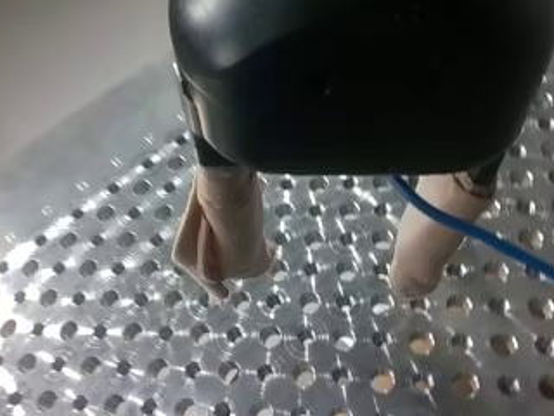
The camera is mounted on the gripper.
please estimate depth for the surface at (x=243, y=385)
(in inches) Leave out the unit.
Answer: 7.6
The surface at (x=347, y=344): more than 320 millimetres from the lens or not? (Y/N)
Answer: N.
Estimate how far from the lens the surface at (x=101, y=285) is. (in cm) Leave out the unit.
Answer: 23.0
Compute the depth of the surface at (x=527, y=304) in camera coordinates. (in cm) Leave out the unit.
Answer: 18.8
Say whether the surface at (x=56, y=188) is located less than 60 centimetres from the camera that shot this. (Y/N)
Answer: Y.
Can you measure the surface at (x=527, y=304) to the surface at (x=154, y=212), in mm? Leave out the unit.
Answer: 162
